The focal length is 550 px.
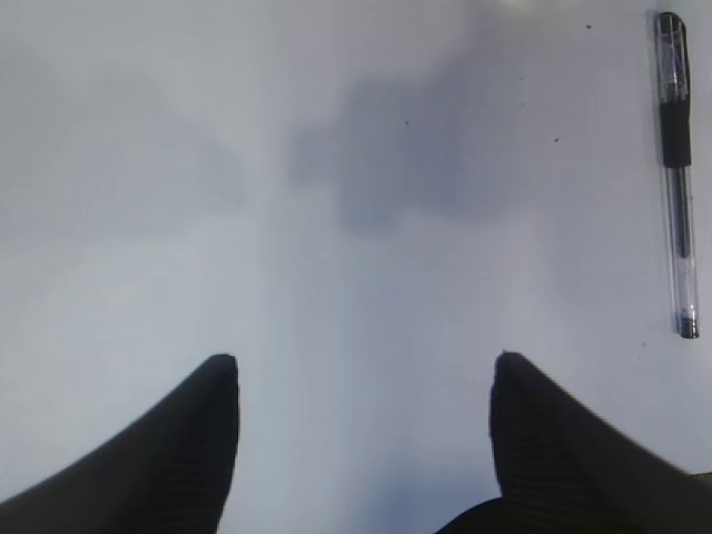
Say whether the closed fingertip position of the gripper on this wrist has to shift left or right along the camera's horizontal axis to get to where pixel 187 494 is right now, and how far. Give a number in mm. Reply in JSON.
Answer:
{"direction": "left", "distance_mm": 30}

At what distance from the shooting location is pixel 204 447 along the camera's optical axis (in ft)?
0.317

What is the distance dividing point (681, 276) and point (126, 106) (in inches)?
10.38

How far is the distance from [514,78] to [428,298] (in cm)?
10.5

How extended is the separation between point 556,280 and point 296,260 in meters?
0.123

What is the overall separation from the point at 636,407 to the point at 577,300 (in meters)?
0.065

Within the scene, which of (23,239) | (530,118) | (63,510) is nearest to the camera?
(63,510)

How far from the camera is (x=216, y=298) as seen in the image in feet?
0.775

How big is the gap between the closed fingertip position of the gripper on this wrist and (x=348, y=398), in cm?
13.5

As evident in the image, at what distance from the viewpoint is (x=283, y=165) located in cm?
23.4

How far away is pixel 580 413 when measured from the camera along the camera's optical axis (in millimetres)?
92

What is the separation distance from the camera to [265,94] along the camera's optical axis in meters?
0.229

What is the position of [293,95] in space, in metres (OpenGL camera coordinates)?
(-0.026, 0.065, -0.231)

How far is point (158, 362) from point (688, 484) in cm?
20.9

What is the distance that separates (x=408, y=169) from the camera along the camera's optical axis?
242mm

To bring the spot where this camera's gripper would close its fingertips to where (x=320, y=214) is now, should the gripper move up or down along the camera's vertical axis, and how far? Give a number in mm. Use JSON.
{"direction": "up", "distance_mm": 47}

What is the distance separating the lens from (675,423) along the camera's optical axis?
278 mm

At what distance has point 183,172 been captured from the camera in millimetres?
228

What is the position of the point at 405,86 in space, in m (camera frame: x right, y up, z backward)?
(0.021, 0.070, -0.237)

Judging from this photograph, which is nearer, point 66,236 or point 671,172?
point 66,236

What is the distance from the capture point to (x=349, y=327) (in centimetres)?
24.6

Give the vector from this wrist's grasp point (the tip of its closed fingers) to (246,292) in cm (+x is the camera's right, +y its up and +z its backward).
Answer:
(-5.0, 1.3, -11.7)

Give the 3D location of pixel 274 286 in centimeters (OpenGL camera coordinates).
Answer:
(-3.6, -1.7, -23.9)

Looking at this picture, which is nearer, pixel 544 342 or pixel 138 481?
pixel 138 481

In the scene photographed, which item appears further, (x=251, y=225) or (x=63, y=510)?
(x=251, y=225)

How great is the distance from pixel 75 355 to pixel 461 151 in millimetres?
187

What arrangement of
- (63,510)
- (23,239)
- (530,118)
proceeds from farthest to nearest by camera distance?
(530,118)
(23,239)
(63,510)
